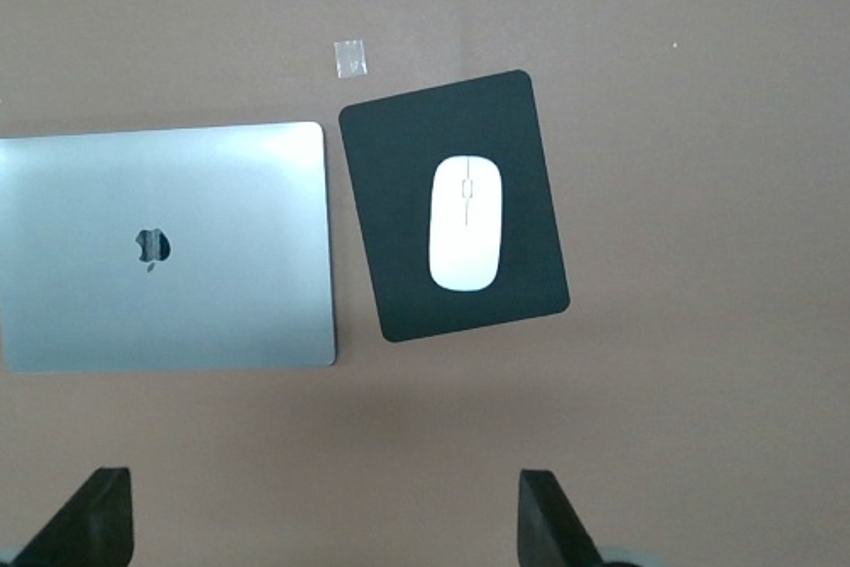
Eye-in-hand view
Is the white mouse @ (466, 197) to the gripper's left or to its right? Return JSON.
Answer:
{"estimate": "right"}
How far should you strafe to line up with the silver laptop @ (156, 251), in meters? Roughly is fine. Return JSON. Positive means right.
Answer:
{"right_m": -0.17}
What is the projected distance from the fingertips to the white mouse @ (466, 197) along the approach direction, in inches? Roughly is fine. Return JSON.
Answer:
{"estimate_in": 16}
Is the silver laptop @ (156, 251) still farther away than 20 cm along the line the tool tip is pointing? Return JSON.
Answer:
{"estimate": true}
